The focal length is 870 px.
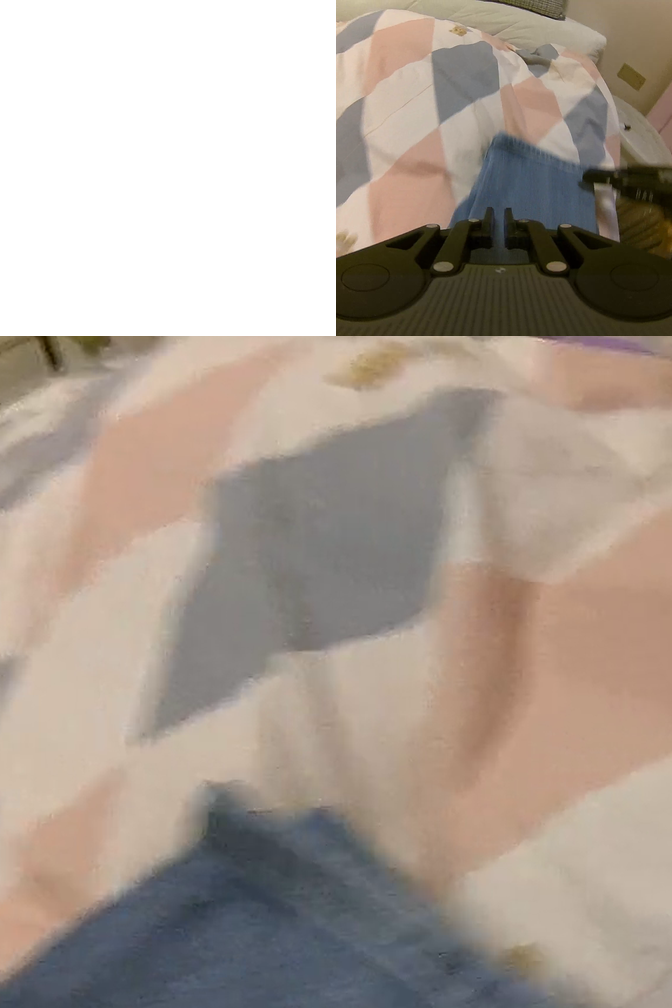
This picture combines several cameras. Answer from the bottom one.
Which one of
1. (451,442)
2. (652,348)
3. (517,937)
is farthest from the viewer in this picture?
(652,348)

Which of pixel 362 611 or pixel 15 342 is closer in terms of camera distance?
pixel 362 611

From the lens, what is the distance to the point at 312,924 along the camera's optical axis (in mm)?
239

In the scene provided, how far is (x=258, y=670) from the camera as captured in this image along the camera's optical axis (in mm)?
341

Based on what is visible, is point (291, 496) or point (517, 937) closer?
point (517, 937)

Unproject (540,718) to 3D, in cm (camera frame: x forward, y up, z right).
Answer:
(28.2, -1.4, 6.6)

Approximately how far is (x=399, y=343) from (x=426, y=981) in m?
0.35

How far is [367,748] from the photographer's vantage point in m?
0.31

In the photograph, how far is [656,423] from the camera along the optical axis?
390mm

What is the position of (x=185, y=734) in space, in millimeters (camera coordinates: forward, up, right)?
(338, -23, -58)

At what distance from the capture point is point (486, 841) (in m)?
0.26

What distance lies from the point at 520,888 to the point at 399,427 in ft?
0.76

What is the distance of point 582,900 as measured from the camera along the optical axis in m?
0.23

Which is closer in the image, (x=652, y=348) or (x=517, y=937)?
(x=517, y=937)

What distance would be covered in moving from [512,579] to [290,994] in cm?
18.1

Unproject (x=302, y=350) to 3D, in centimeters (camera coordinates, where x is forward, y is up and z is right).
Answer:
(46.5, 17.8, -2.0)

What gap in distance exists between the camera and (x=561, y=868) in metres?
0.24

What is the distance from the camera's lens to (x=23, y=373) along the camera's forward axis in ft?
6.41

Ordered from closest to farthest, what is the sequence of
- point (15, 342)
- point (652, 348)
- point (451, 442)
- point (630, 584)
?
point (630, 584)
point (451, 442)
point (652, 348)
point (15, 342)

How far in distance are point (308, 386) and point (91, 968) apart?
0.31 meters

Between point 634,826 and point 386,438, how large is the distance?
225mm

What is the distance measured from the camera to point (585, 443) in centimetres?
38.0

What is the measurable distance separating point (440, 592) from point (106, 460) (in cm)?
23.6
